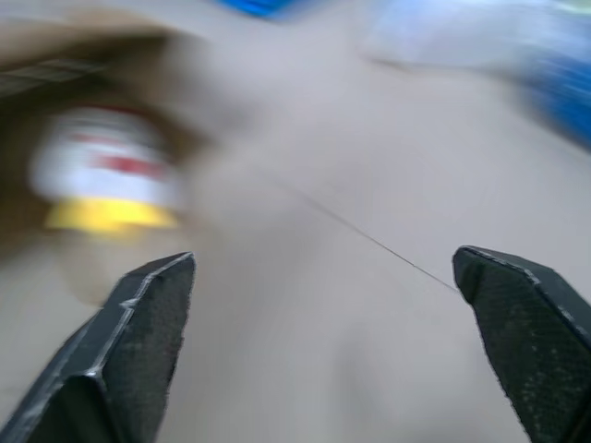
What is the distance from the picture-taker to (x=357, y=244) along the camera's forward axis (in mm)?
249

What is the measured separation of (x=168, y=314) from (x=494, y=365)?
0.07 m

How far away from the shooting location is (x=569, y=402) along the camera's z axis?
61 millimetres

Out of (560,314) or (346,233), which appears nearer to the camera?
(560,314)

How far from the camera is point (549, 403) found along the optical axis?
6.5 cm

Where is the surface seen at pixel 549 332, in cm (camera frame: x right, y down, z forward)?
(4.8, 2.0, 6.6)

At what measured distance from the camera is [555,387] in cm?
6.4

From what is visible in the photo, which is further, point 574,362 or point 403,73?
point 403,73

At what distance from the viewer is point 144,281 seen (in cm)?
7.4

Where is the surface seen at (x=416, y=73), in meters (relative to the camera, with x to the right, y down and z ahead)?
(0.130, -0.156, 0.375)

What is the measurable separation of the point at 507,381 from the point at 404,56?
37.7 centimetres

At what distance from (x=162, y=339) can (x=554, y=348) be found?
7.5cm

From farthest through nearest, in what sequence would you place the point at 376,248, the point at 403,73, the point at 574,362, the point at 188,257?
the point at 403,73 > the point at 376,248 > the point at 188,257 > the point at 574,362

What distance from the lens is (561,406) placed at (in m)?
0.06

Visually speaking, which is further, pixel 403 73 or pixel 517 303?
pixel 403 73

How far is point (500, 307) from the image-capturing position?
0.08m

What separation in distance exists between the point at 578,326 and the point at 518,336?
0.050ft

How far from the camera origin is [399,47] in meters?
0.37

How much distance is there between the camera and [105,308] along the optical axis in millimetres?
67

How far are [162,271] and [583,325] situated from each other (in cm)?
8.0

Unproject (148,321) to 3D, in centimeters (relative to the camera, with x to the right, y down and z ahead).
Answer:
(-2.8, 1.9, 7.0)

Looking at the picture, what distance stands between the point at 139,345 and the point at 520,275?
3.02 inches

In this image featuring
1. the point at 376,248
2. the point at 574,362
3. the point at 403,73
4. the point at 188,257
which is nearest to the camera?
the point at 574,362
